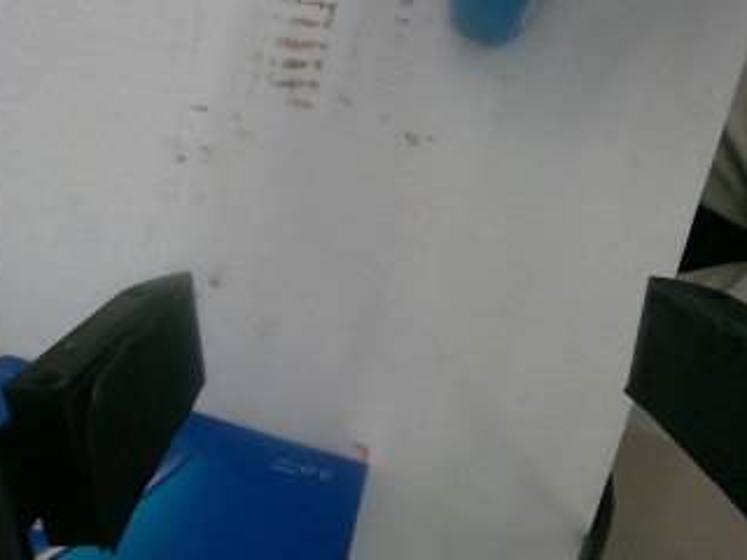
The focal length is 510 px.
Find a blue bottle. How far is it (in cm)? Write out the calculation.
Location: (482, 26)
Endpoints: (454, 22), (526, 22)
Size in pixels = 526 - 454 = 72 px
Actual size: about 3.8 cm
Distance = focal length * actual size / size in pixels = 510 * 3.8 / 72 = 26.9 cm
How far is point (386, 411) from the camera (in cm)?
30.4
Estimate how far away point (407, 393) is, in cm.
30.2
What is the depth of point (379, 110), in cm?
28.7
